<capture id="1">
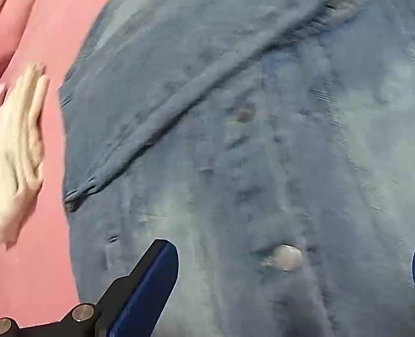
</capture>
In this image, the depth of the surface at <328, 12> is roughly 216 mm.
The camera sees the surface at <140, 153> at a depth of 333 mm.
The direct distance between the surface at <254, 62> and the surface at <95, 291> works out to 304 mm.
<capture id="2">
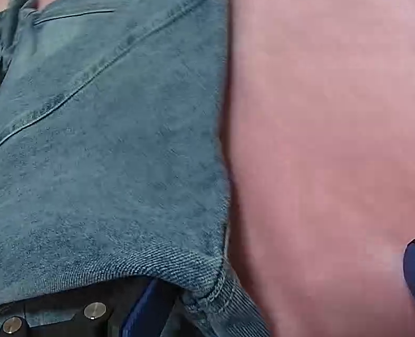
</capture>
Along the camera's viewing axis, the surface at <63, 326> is 74 mm out.
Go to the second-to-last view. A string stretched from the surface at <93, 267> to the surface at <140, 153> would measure 150 mm.
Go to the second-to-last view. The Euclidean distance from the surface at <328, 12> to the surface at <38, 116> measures 557 mm.
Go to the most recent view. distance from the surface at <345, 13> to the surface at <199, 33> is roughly 73 mm
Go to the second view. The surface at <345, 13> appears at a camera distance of 133 mm.
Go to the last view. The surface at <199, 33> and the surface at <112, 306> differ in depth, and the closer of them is the surface at <112, 306>.
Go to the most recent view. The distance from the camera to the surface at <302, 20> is 140 mm.
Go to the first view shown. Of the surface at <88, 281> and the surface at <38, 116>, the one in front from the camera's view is the surface at <88, 281>.
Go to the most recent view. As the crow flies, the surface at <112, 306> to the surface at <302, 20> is 143 mm.
